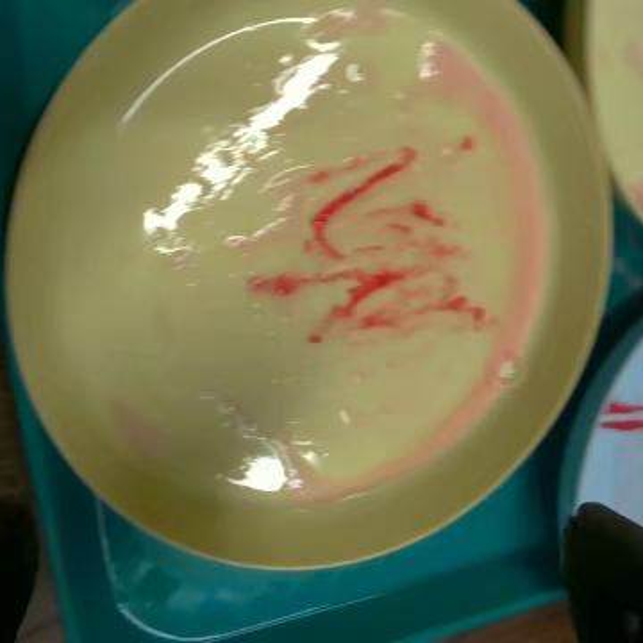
- How far away from the fingertips is the tray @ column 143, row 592 (inches)?
- ~4.9 in
- Is the gripper lined up with the plate @ column 270, row 270 to within 1 in?
- yep
- How far must the jaws travel forward to reach the level of the plate @ column 270, row 270 (inches)?
- ~3.8 in
